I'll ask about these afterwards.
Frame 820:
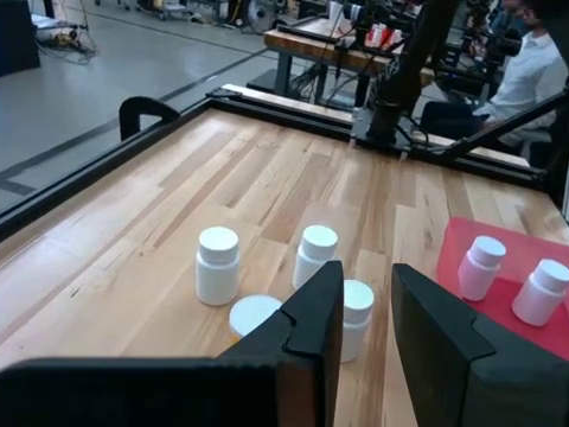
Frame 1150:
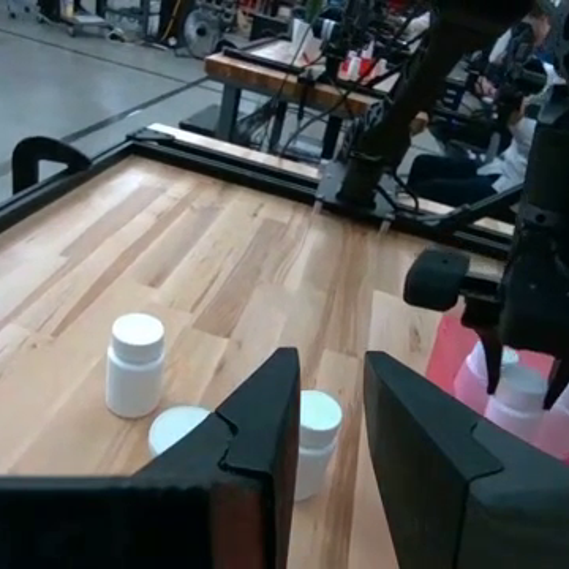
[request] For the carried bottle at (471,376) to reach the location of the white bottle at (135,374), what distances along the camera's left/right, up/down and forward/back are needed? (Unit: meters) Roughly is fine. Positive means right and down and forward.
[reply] (-0.26, -0.02, -0.09)
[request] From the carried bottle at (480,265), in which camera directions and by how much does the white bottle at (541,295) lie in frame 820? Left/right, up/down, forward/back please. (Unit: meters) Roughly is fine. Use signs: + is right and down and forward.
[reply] (+0.06, +0.03, -0.01)
